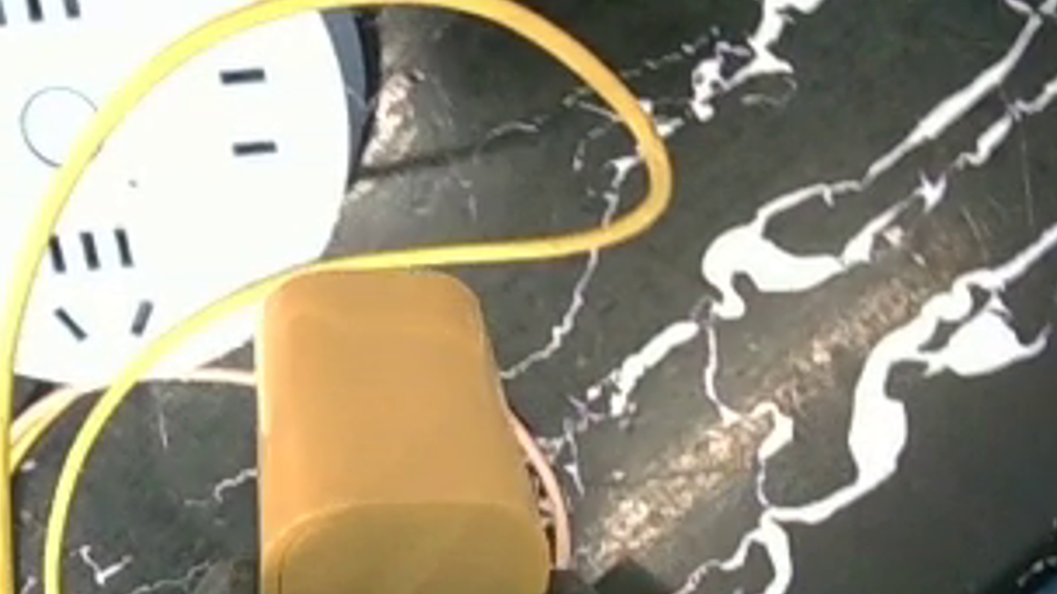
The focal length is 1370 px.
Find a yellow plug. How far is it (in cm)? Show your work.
Location: (398, 519)
Edge pixels: (264, 539), (545, 535)
Size in the image = sqrt((545 - 264)^2 + (539 - 535)^2) = 281 px
Actual size: about 2.6 cm
Distance from the camera = focal length * actual size / size in the image = 1370 * 2.6 / 281 = 12.7 cm
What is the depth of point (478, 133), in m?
0.26
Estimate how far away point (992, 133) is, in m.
0.25
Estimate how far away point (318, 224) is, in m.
0.24
